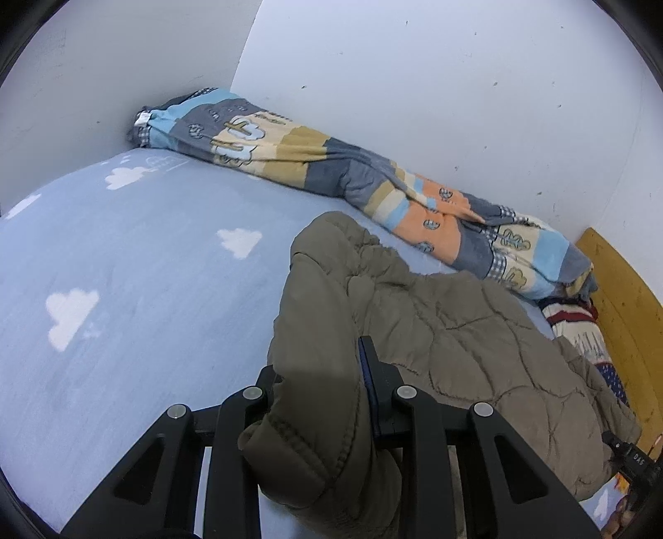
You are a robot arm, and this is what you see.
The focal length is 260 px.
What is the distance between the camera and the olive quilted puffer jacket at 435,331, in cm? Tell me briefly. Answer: 17.2 cm, roughly.
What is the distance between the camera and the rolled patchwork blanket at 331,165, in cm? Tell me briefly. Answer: 59.7 cm, roughly.
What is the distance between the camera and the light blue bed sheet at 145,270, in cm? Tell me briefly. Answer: 29.1 cm, roughly.
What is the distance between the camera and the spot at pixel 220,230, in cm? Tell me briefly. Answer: 41.2 cm, roughly.
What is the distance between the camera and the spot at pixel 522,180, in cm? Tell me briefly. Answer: 84.6 cm, roughly.
